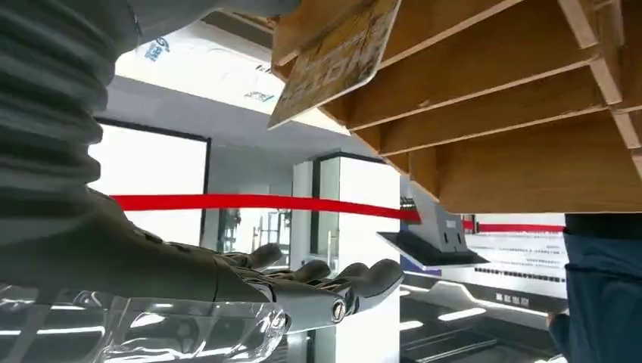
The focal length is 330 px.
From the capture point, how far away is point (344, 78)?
0.09 meters

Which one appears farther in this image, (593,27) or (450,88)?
(450,88)

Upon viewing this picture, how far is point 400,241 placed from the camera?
4.076 feet

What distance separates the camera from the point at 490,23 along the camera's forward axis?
0.13 meters

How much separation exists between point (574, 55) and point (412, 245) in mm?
1194

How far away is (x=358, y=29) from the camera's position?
0.10 m

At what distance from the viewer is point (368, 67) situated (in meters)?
0.08

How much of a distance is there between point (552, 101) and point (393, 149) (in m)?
0.07

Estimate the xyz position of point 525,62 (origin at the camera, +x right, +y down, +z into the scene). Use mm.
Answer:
(69, -42, 111)

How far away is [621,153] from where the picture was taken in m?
0.15

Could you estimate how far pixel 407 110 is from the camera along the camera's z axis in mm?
144

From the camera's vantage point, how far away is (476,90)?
12.2 centimetres

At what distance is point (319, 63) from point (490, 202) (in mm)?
138

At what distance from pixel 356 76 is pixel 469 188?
148 mm

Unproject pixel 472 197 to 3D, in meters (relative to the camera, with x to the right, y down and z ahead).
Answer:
(0.093, 0.009, 0.201)

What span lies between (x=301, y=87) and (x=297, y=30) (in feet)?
0.13

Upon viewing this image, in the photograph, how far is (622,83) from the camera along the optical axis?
0.347 feet

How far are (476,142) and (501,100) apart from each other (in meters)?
0.07

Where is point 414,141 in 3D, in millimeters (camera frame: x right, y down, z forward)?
(48, -22, 171)
